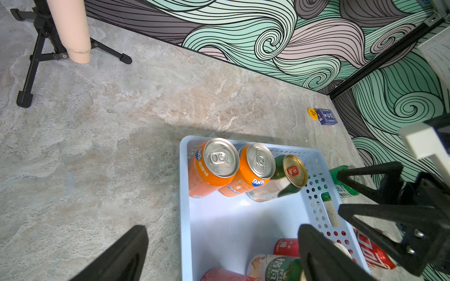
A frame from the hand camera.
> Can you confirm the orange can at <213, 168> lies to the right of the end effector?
No
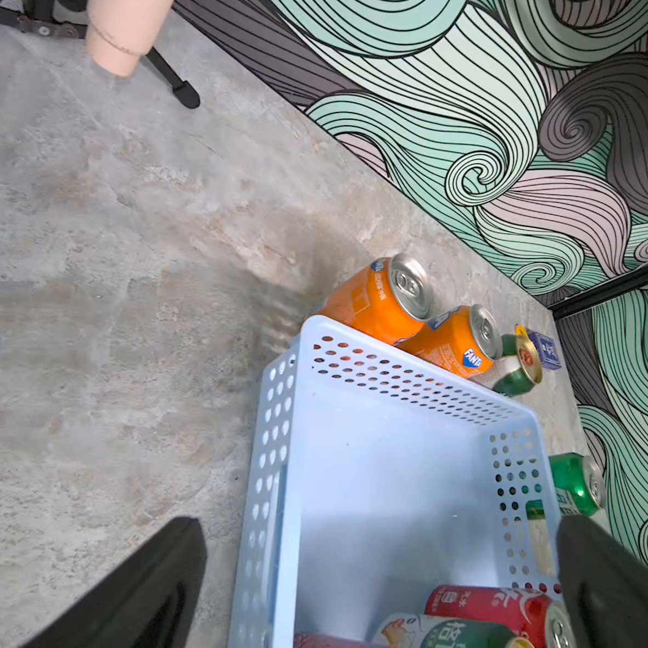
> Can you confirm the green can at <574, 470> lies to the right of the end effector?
Yes
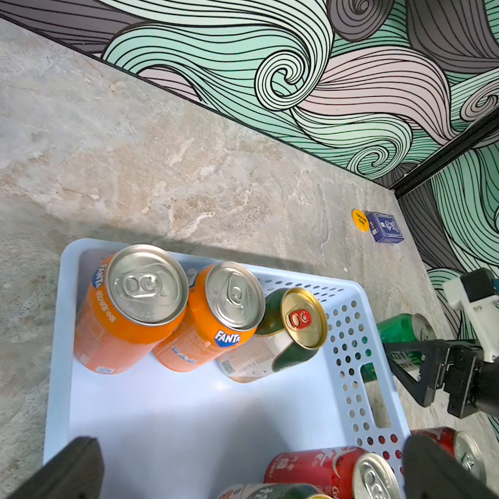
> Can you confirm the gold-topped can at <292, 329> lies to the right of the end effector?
Yes
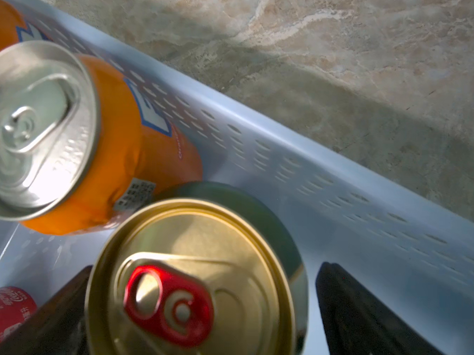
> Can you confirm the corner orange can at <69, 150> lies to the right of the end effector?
No
